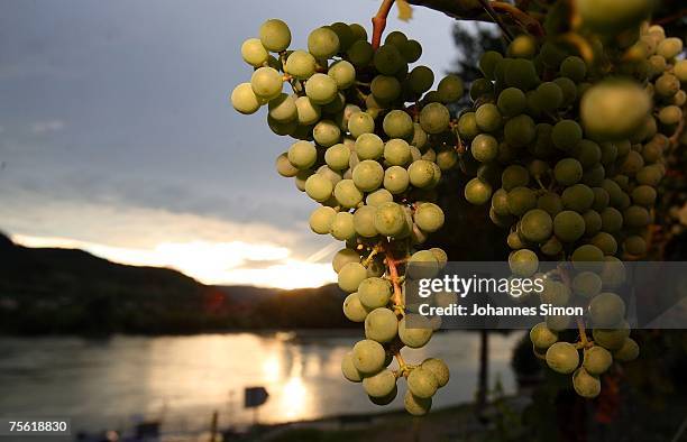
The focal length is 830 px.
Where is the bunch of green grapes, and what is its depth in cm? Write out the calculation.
Location: (363, 177)
Edges: (329, 26), (420, 413)
Span in the image = sqrt((420 - 329)**2 + (413 - 26)**2) = 398 px
Real span ~ 17.5 cm
Depth = focal length * real span / span in the image = 830 * 17.5 / 398 = 36.5 cm
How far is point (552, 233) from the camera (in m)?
0.351
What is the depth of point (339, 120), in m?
0.377
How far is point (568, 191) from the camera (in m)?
0.352
